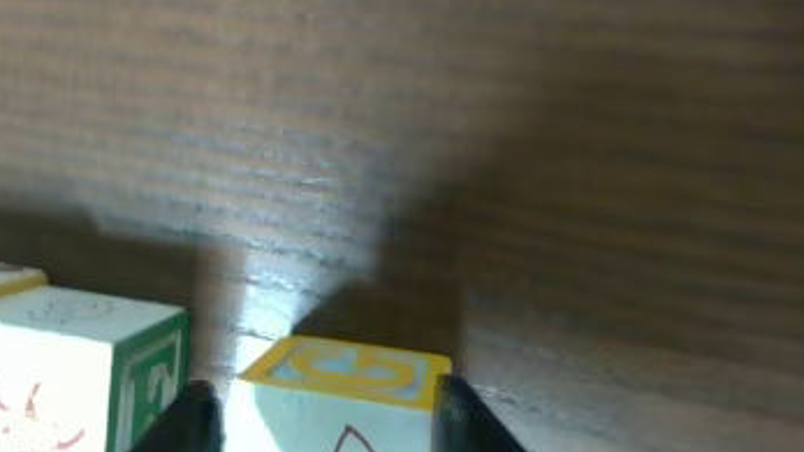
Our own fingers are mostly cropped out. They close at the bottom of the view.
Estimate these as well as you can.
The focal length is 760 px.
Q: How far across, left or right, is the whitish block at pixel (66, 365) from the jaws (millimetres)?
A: left 37
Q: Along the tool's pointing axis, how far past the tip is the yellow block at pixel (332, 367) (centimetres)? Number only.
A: 1.9
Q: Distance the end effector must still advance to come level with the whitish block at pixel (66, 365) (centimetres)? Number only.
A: 1.9
